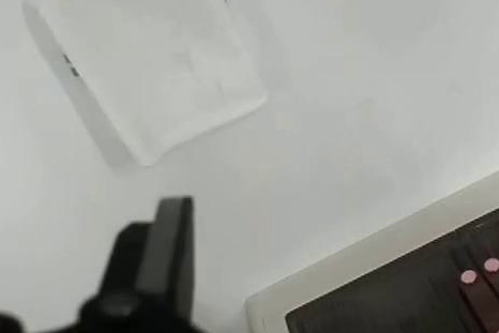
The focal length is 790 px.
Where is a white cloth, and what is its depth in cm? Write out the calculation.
Location: (136, 16)
Edges: (84, 84), (228, 7)
Size in the image = √((228 − 84)² + (84 − 7)²) = 163 px
Actual size ≈ 13.4 cm
Depth = focal length × actual size / size in the image = 790 × 13.4 / 163 = 64.9 cm
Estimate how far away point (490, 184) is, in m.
0.795
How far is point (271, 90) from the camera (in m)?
0.711
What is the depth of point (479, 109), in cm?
75.7
